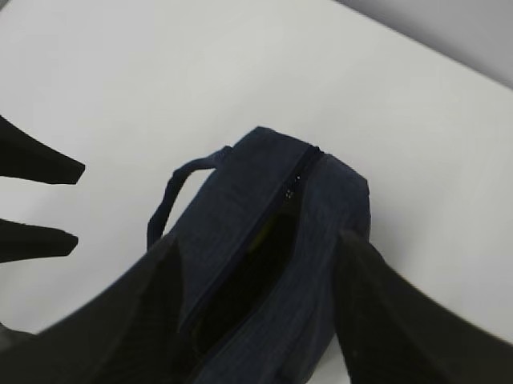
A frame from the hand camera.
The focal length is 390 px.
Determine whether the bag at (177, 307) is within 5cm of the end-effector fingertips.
yes

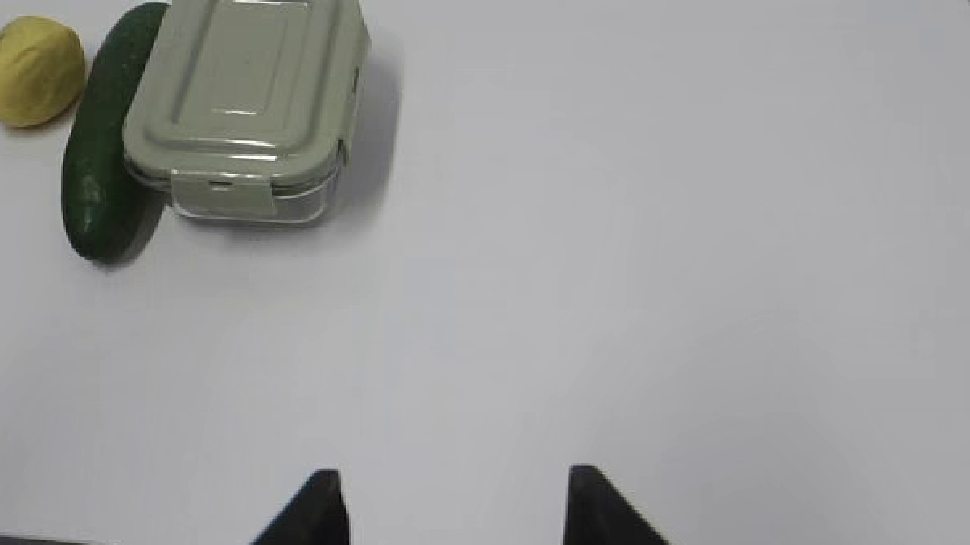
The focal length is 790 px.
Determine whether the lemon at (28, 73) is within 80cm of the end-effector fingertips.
yes

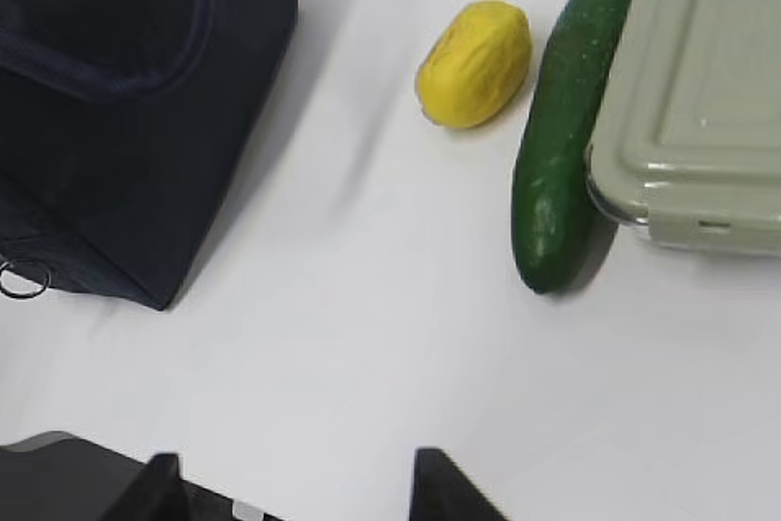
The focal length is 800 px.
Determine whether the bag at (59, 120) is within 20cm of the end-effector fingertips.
no

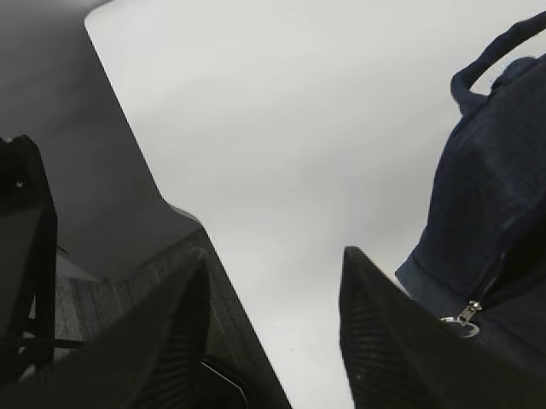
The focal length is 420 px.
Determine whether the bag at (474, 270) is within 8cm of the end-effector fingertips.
no

